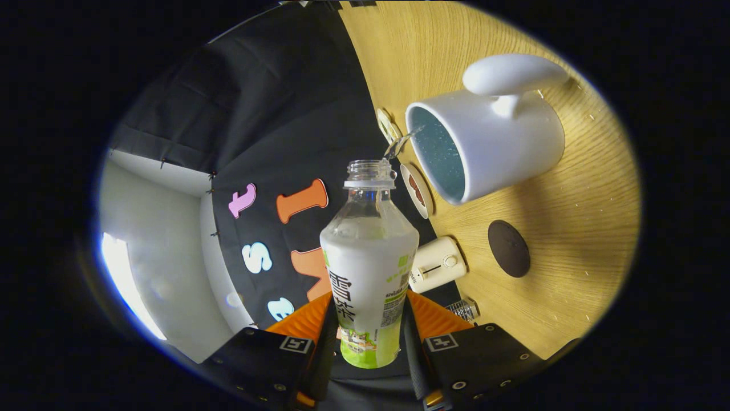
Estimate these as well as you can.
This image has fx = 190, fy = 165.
Prompt: Give the depth of pixel 228,203 relative to the camera.
Response: 1031 mm.

Prompt: how far away is pixel 356,92 from the camera in this shot
Response: 849 mm.

Prompt: i need the depth for pixel 336,211
Response: 799 mm.

Prompt: what is distance of pixel 241,262 to the camera
Response: 933 mm.

Prompt: please estimate depth for pixel 220,153
Response: 977 mm.

